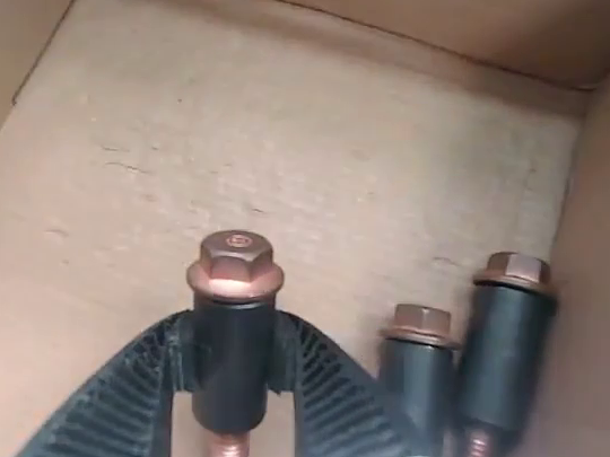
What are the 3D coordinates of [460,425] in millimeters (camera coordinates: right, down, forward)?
(40, 51, 137)

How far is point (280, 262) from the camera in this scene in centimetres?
15.9

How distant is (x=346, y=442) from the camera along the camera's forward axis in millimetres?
85

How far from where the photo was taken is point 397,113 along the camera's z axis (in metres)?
0.17

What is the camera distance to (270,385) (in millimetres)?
118

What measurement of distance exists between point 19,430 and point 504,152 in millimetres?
170

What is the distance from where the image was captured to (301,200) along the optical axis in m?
0.16

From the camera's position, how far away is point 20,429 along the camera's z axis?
15.1 centimetres

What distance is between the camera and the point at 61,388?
15.4cm

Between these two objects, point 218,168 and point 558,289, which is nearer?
point 558,289

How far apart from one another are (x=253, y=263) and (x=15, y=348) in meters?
0.10

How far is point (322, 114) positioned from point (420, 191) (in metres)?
0.04

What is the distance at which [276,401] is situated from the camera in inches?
6.06

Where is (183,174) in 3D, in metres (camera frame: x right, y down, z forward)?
(-0.040, -0.018, 0.167)

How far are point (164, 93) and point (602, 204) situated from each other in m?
0.14

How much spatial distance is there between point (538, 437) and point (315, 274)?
0.232 ft

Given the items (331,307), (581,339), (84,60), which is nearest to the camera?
(581,339)

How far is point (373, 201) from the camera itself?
16.2cm

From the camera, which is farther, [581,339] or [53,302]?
[53,302]

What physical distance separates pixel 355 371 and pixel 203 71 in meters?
0.12

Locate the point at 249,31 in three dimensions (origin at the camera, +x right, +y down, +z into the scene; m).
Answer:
(-0.019, -0.069, 0.177)

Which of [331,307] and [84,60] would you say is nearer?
[331,307]

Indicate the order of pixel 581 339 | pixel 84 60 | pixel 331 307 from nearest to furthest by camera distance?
pixel 581 339, pixel 331 307, pixel 84 60
